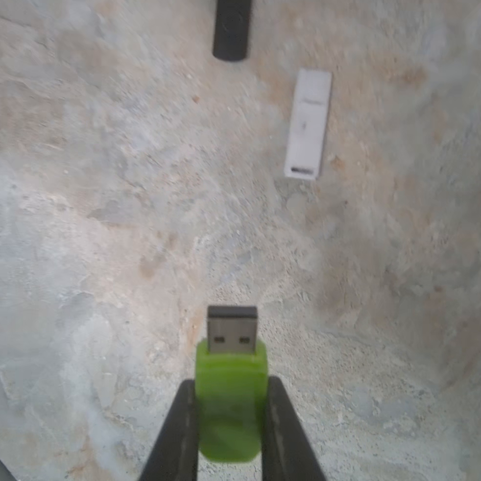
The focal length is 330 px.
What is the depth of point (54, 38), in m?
0.185
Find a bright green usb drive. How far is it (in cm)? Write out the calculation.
Position in the image: (230, 375)
Edge pixels: (195, 384), (267, 384)
Span in pixels = 267 - 195 = 72 px
True span ≈ 1.8 cm
Depth = focal length · true span / span in pixels = 330 · 1.8 / 72 = 8.2 cm
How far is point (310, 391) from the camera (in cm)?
19.8
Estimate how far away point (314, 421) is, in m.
0.199
